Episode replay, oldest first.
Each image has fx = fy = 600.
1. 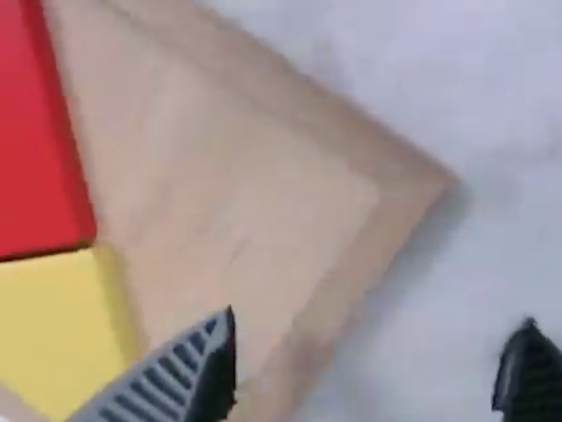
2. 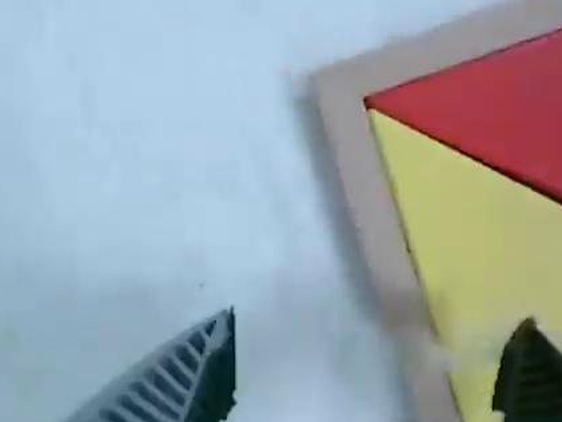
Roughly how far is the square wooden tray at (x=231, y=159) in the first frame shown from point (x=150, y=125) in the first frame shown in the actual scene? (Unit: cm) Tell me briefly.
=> Roughly 2.2 cm.
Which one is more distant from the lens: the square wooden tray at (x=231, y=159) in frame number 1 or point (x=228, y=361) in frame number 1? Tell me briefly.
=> The square wooden tray at (x=231, y=159) in frame number 1, by depth.
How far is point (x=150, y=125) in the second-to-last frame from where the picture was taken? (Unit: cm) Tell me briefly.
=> It's roughly 14.2 cm from the lens.
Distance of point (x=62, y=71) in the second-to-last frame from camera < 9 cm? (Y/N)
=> N.
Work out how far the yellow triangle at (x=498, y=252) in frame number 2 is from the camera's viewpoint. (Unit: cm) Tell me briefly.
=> It's about 13.5 cm away.
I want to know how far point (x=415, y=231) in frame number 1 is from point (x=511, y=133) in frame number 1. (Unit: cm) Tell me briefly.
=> approx 2.7 cm
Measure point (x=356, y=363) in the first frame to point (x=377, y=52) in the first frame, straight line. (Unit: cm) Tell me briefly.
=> About 6.8 cm, straight-line.
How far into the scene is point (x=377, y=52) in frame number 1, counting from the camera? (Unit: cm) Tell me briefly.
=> Approximately 12.3 cm.
